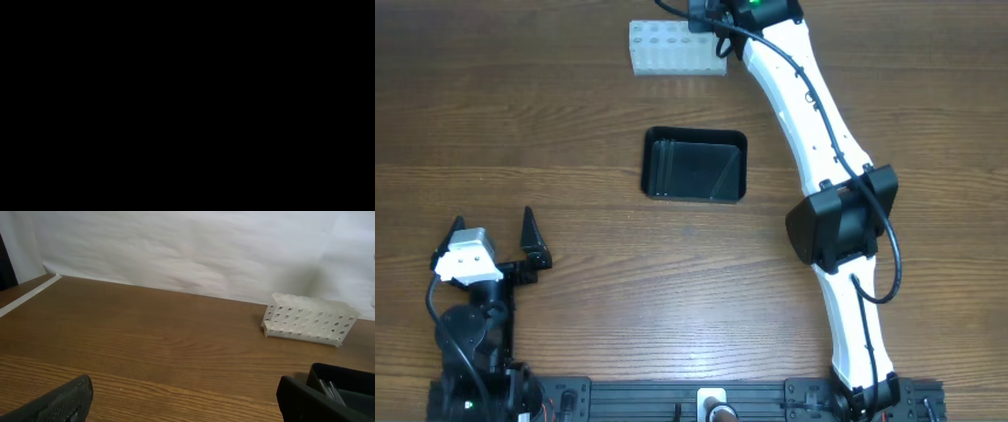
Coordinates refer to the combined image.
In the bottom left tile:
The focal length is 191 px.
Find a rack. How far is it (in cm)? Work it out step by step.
Position in the image: (308, 319)
Edges: (307, 340), (313, 298)
Apparent size = √((313 - 307)² + (340 - 298)²) = 42 px
True size ≈ 10.2 cm
Depth = focal length × true size / apparent size = 191 × 10.2 / 42 = 46.4 cm
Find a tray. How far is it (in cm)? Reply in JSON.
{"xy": [352, 378], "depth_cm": 32.1}
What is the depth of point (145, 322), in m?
0.462
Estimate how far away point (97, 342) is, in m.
0.380
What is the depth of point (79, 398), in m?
0.087
